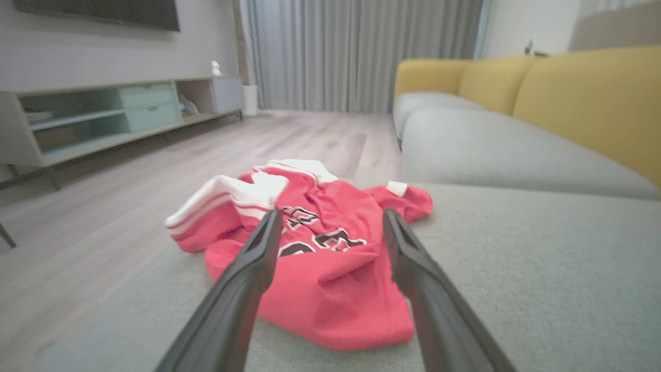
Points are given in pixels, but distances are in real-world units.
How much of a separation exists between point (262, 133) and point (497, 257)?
2.351 metres

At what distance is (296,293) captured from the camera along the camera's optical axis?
0.581 feet

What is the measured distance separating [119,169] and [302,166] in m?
1.661

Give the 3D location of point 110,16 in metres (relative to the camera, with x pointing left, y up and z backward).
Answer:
(1.465, 1.207, -1.572)

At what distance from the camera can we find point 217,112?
2.365 m

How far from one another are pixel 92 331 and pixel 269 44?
12.864ft

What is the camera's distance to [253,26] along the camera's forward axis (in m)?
3.322

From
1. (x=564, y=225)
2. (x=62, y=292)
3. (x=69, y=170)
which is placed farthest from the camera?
(x=69, y=170)

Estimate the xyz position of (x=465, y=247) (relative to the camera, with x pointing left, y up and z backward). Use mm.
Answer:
(-146, -54, -273)

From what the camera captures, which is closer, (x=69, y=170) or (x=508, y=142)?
(x=508, y=142)

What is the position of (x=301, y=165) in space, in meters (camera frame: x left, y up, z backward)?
(0.051, 0.055, -0.431)

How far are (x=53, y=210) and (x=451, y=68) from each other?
305.8cm

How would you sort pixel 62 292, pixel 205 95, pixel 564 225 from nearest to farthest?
pixel 564 225 < pixel 62 292 < pixel 205 95

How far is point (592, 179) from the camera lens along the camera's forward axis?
0.563 m

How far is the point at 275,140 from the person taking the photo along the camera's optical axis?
2124 millimetres

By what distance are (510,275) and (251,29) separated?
13.409 feet

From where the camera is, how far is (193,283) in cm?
24.0

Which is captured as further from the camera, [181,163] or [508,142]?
[181,163]

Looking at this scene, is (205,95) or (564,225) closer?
(564,225)

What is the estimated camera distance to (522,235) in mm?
291

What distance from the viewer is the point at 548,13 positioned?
1.610 meters

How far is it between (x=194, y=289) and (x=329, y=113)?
133.16 inches

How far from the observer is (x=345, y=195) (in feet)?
1.144
